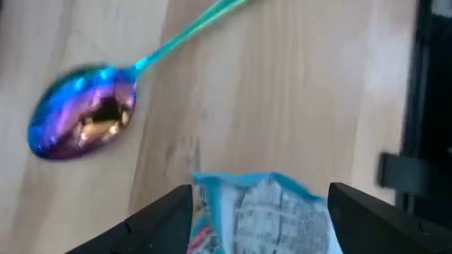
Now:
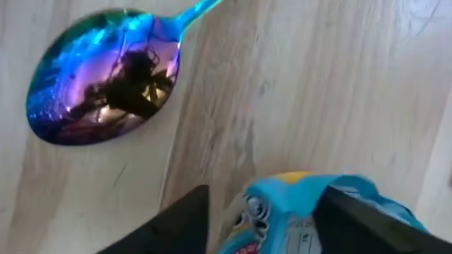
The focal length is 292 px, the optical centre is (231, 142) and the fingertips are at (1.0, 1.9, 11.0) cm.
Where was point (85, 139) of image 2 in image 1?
[71, 155]
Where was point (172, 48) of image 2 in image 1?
[130, 88]
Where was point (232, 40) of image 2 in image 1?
[178, 82]
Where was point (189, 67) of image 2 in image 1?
[146, 102]
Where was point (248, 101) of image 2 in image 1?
[194, 125]
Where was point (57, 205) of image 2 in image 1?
[48, 206]
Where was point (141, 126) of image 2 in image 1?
[113, 147]
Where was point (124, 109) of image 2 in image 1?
[98, 132]
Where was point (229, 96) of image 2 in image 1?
[178, 122]
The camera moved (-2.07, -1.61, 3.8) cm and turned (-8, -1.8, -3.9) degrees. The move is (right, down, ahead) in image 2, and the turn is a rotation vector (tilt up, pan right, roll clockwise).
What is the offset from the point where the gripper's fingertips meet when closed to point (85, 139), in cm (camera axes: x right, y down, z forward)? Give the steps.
Same point in image 1: (71, 155)
Lens distortion: small
With the camera's turn undone = (71, 155) rotated by (8, 1.8, 3.9) degrees = (83, 104)
Shift in y = 104 - 139 = -35 px
Pixels from centre = 104 - 142 = -38 px
Depth = (focal length * move down - pixels from centre * move ahead) / shift = (292 * (-1.61) - (-38) * 3.8) / (-35) = (-470.12 - (-144.4)) / (-35) = -325.72 / (-35) = 9.3 cm
Right of the camera = (x - centre x) * depth / focal length = (85 - 231) * 9.3 / 292 = -4.7 cm
Down from the camera = (y - centre y) * depth / focal length = (139 - 142) * 9.3 / 292 = -0.1 cm
From the fingertips = (right, down, depth) - fingertips = (-4.7, -0.1, 9.3) - (1.0, 1.9, 11.0) = (-5.7, -2.0, -1.7) cm
Between the fingers? no
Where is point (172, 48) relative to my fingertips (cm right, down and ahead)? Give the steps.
Same point in image 1: (130, 88)
Lens distortion: small
With the camera's turn undone = (130, 88) rotated by (8, 1.8, 3.9) degrees = (142, 39)
Shift in x = 142 - 172 = -30 px
Pixels from centre = 142 - 231 = -89 px
Depth = (focal length * move right - pixels from centre * move ahead) / shift = (292 * (-2.07) - (-89) * 3.8) / (-30) = (-604.44 - (-338.2)) / (-30) = -266.24 / (-30) = 8.9 cm
Right of the camera = (x - centre x) * depth / focal length = (172 - 231) * 8.9 / 292 = -1.8 cm
Down from the camera = (y - centre y) * depth / focal length = (48 - 142) * 8.9 / 292 = -2.9 cm
From the fingertips = (right, down, depth) - fingertips = (-1.8, -2.9, 8.9) - (1.0, 1.9, 11.0) = (-2.8, -4.8, -2.1) cm
Between the fingers? no
